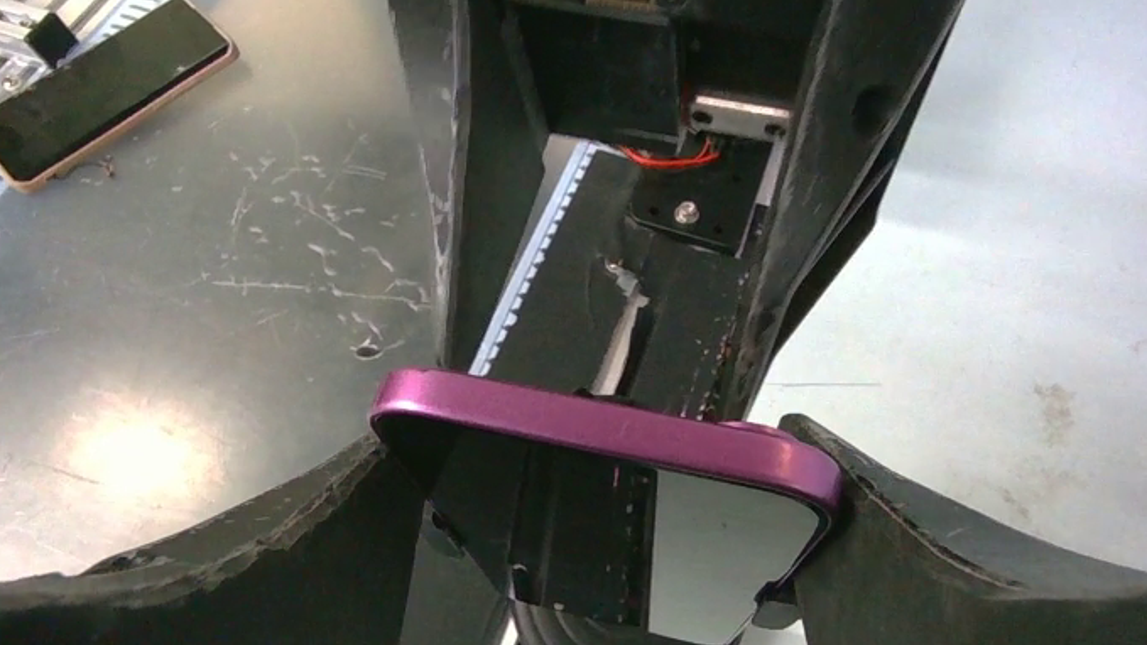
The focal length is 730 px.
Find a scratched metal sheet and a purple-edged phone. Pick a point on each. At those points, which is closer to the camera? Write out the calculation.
Scratched metal sheet: at (129, 375), depth ~ 40.3 cm
Purple-edged phone: at (632, 515), depth ~ 11.5 cm
Depths: 11.5 < 40.3
Closer: purple-edged phone
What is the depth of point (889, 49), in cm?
12.3
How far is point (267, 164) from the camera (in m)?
0.467
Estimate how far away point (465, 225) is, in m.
0.165
